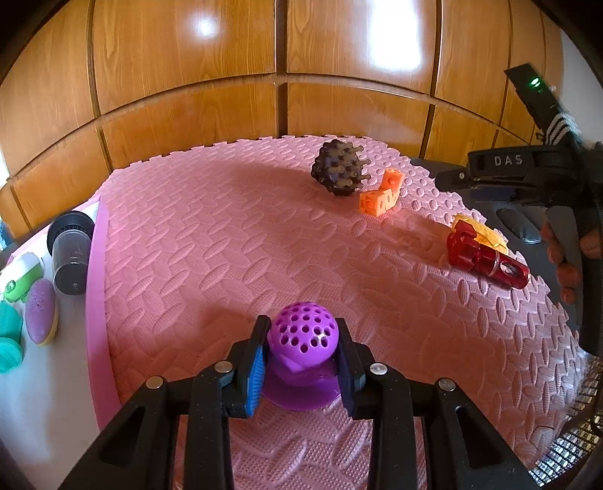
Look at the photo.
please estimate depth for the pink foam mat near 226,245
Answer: 18.4 centimetres.
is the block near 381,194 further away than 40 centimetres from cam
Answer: No.
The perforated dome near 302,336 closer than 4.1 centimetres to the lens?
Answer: No.
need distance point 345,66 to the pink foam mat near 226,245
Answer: 44.0 centimetres.
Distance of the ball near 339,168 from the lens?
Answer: 22.0 centimetres.
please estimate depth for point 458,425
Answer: 4.2 centimetres.
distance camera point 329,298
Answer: 15.1 centimetres.
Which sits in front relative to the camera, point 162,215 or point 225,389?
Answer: Point 225,389.
